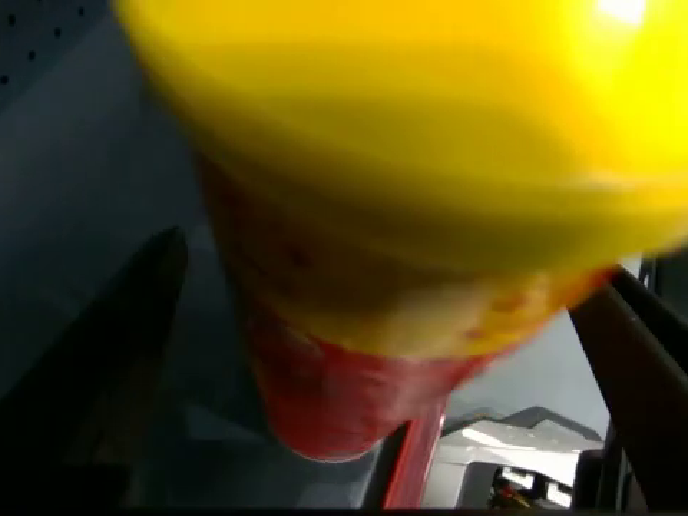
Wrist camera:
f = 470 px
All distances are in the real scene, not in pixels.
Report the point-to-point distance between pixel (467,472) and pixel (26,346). 85.0 centimetres
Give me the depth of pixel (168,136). 28.1 centimetres
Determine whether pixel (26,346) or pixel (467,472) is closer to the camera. pixel (26,346)
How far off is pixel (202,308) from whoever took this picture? 23.2 centimetres
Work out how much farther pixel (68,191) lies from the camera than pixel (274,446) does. 5.2 centimetres
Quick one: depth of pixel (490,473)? 88.9 centimetres
